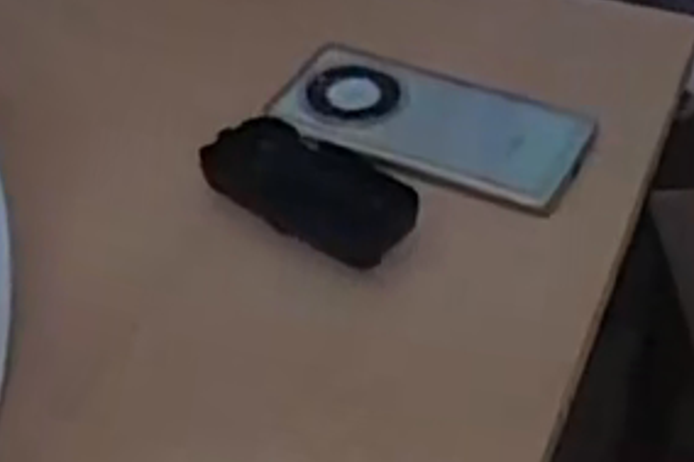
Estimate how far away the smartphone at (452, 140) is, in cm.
72.5
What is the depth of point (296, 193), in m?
0.664
